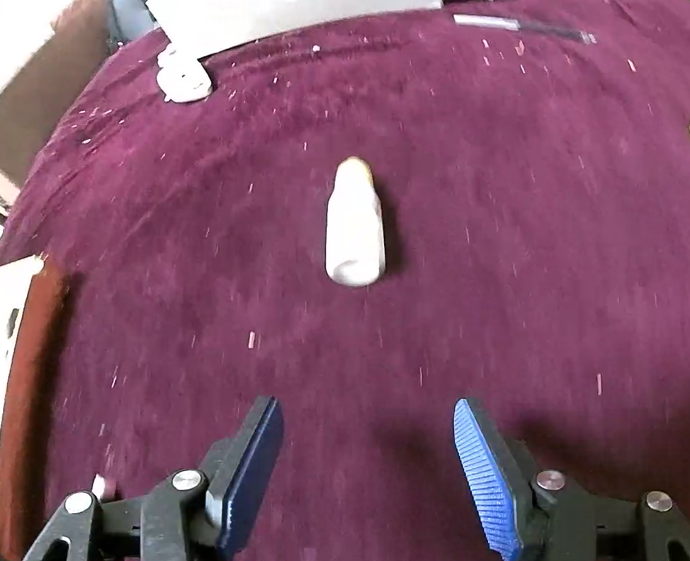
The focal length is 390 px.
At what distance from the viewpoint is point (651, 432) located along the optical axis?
120 mm

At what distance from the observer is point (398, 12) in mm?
296

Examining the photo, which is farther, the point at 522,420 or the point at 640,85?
the point at 640,85

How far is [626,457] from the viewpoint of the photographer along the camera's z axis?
120mm

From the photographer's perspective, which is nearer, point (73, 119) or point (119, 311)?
point (119, 311)

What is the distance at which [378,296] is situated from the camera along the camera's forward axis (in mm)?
187

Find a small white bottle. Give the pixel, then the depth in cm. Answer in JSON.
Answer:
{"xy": [355, 227], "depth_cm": 17.9}

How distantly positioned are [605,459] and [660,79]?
0.900ft

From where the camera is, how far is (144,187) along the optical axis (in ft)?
0.960

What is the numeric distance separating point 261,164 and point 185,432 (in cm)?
17.6

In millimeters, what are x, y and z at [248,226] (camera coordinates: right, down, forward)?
(-60, -34, 233)

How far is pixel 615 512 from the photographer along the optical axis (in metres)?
0.058

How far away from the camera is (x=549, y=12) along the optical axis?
0.251 meters

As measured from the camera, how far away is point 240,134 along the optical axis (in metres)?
0.278

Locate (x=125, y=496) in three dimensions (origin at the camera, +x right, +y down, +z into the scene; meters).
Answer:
(-0.135, 0.126, 0.179)

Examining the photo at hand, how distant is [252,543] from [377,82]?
0.983 feet

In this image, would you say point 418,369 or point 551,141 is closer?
point 418,369

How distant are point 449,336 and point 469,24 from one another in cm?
27.0
